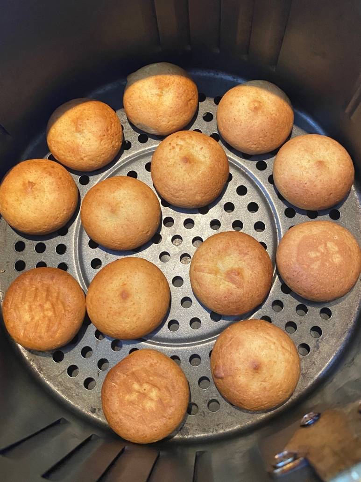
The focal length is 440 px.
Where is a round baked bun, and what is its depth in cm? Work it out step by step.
Pixel: (145, 397)
Opposite edges: (132, 441), (157, 351)
Apparent size = √((157 - 132)² + (441 - 351)²) = 93 px
Actual size ≈ 4.9 cm
Distance from the camera = focal length · actual size / apparent size = 440 · 4.9 / 93 = 23.2 cm
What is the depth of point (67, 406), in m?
0.254
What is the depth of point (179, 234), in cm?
27.1
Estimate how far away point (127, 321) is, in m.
0.240
